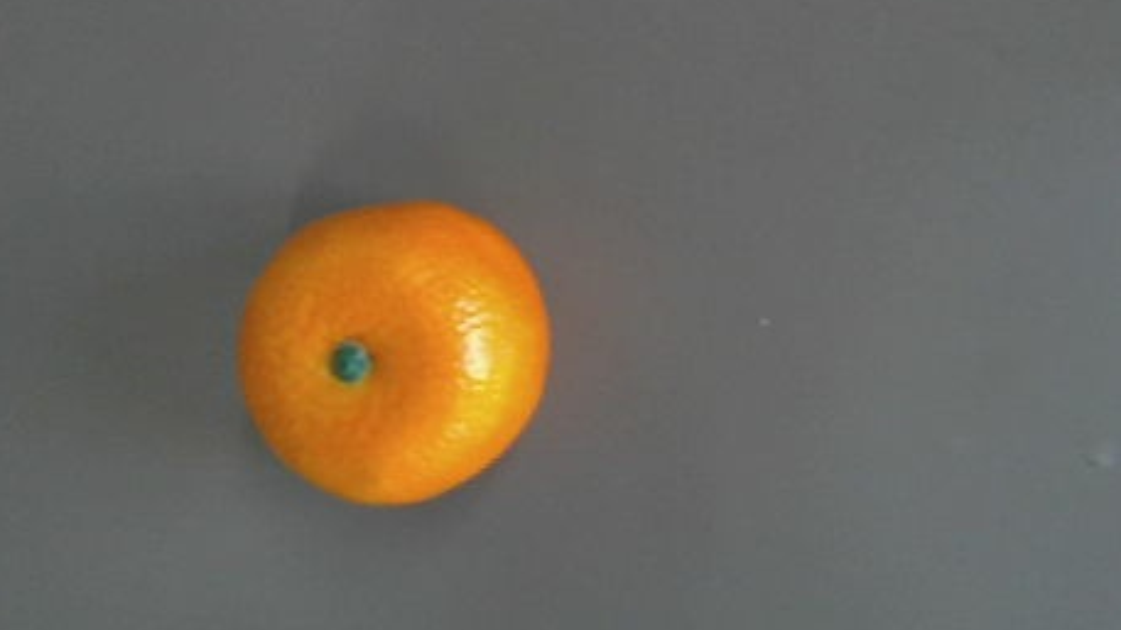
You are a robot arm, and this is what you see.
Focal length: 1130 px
Side to side, the width of the orange is about 72 mm.
